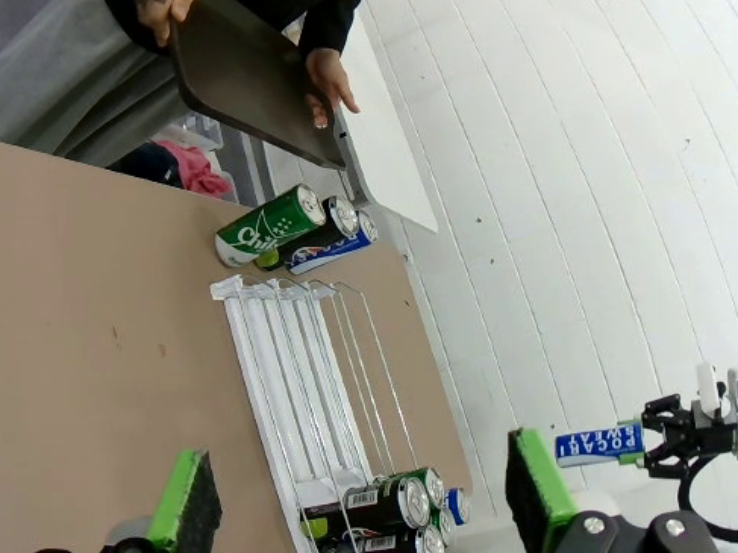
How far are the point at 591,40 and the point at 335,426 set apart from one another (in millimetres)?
2025

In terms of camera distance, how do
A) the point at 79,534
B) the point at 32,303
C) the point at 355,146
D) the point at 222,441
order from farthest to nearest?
the point at 355,146 → the point at 222,441 → the point at 32,303 → the point at 79,534

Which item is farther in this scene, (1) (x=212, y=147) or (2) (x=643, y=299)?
(1) (x=212, y=147)

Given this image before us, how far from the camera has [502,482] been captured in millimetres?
2042

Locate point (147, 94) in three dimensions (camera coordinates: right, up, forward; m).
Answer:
(-0.373, 0.306, 0.844)

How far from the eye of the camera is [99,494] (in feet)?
1.22

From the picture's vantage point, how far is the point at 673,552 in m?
0.08

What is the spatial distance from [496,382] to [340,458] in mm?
1486

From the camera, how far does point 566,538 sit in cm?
8.8

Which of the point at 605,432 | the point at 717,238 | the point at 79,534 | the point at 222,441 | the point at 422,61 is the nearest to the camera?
the point at 79,534

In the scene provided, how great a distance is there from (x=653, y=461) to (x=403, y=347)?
0.53 meters

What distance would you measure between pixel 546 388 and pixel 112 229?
1.83 meters

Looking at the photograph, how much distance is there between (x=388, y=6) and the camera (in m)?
2.39

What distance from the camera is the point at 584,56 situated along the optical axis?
2.04 m

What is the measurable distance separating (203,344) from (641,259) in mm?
1808

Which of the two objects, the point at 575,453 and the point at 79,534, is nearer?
the point at 79,534

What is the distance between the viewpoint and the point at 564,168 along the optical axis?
2040mm

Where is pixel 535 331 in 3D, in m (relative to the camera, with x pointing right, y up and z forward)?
(0.637, -0.208, 2.036)

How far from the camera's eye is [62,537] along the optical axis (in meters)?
0.33

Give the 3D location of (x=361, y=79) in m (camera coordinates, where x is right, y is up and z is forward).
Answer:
(-0.023, 0.569, 1.526)

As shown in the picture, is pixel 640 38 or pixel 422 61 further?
pixel 422 61

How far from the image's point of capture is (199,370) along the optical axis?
0.53 m

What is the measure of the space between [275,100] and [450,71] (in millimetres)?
1698
